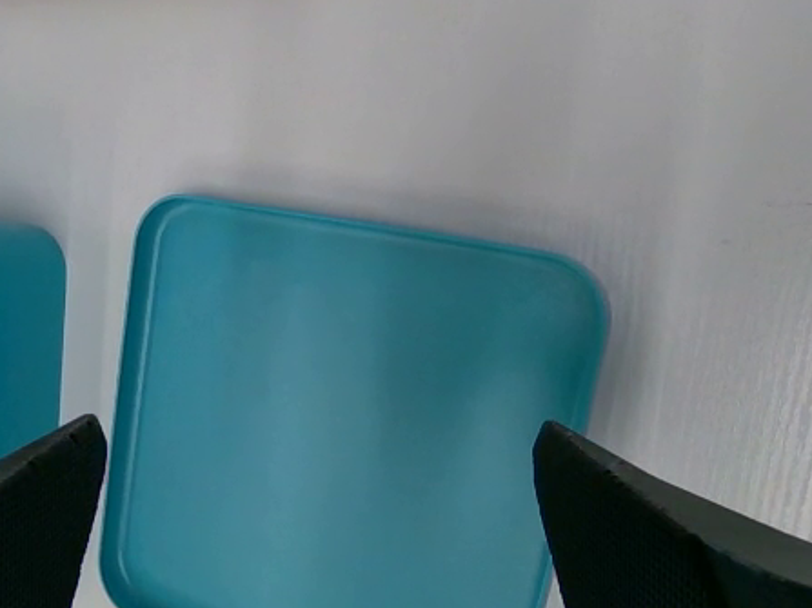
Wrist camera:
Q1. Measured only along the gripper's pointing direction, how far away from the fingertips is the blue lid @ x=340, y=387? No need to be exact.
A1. 8 centimeters

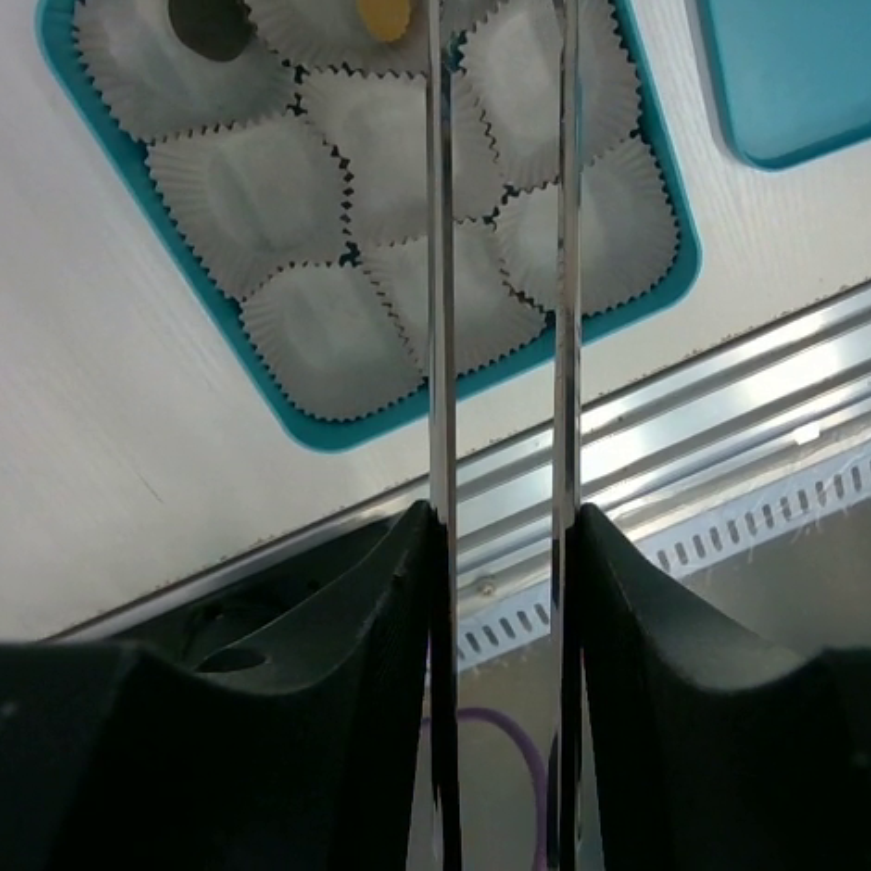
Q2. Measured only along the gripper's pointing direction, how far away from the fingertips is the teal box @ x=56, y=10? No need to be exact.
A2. 17 centimeters

